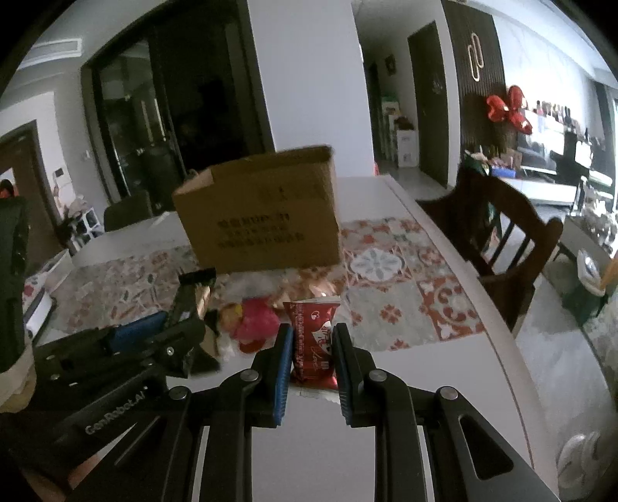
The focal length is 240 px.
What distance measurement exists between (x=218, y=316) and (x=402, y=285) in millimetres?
245

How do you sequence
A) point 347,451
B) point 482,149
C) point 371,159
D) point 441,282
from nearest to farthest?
1. point 347,451
2. point 441,282
3. point 371,159
4. point 482,149

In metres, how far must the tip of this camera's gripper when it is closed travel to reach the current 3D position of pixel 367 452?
0.124

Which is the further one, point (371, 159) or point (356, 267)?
point (371, 159)

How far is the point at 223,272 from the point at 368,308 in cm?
23.9

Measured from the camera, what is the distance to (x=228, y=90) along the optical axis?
4.005 ft

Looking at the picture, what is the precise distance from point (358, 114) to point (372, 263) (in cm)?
124.4

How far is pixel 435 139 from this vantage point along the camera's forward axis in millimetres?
2420

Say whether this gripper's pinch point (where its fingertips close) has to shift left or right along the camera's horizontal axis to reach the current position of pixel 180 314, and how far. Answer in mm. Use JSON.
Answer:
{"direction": "left", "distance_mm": 93}

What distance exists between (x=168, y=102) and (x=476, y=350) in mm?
2009

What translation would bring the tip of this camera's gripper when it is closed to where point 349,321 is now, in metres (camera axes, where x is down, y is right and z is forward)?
(0.026, 0.041, 0.135)

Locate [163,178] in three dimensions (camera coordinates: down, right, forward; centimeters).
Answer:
(-68.9, -118.2, 152.1)

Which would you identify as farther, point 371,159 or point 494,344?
point 371,159

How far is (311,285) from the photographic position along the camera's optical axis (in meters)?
0.266

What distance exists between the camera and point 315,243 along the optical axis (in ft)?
1.074

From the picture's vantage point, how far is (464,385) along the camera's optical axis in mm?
171

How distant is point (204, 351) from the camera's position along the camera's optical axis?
0.241 metres

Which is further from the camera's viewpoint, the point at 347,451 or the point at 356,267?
the point at 356,267

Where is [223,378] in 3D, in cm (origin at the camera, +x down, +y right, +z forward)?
(12.1, -9.6, 22.2)

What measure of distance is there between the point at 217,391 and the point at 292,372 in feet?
0.151

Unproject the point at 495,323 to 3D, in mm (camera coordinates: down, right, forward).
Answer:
(67, 212, 211)

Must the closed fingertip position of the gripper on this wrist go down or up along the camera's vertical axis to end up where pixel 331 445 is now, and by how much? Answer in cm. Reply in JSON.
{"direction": "down", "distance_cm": 11.3}

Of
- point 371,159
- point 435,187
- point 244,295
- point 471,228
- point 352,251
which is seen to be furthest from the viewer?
point 435,187

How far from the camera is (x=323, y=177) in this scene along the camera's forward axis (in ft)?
0.879

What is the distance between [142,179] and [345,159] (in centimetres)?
162.7

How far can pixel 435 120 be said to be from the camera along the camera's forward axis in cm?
226.1

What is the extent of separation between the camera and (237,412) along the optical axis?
0.195 feet
